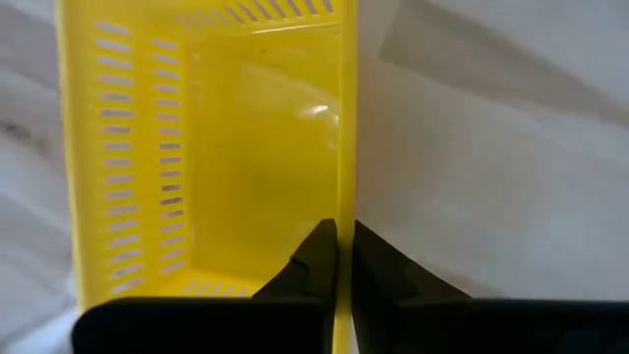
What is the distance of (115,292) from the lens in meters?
0.147

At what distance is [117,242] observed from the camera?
14.8cm

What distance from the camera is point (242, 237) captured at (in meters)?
0.186

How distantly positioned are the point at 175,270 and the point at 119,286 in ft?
0.114

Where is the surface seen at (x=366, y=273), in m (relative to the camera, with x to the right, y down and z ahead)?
(0.012, 0.022, 0.074)

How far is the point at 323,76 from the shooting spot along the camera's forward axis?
6.30 inches

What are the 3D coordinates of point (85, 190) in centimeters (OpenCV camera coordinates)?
(-9.8, 0.4, 13.4)

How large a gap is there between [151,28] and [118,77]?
0.034m

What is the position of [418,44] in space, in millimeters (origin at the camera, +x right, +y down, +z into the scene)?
(48, -64, 150)

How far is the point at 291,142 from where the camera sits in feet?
0.557

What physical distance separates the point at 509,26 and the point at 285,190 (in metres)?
0.131

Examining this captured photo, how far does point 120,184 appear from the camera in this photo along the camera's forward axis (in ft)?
0.486

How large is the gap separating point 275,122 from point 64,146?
0.166m

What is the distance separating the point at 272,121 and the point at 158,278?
0.104m

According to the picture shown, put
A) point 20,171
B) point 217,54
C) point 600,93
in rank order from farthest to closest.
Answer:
point 20,171, point 217,54, point 600,93

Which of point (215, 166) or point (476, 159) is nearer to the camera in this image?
point (476, 159)

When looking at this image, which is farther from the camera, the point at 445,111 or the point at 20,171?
the point at 20,171

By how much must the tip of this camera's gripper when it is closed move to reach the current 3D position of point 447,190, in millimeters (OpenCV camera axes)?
(54, -14, 45)

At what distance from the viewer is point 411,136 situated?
0.156m

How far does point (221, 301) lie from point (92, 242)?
13.4 centimetres

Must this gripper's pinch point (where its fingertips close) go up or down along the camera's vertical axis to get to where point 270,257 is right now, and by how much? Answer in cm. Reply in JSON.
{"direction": "down", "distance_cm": 2.5}

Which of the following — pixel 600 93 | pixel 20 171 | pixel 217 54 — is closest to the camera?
pixel 600 93

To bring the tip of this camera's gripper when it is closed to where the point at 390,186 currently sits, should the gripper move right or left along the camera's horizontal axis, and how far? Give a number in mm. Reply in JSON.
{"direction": "right", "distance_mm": 27}

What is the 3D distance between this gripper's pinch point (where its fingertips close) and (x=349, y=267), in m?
0.021

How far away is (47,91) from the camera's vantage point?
0.222 metres

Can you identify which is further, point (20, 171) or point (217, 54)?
point (20, 171)

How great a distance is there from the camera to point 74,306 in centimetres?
24.0
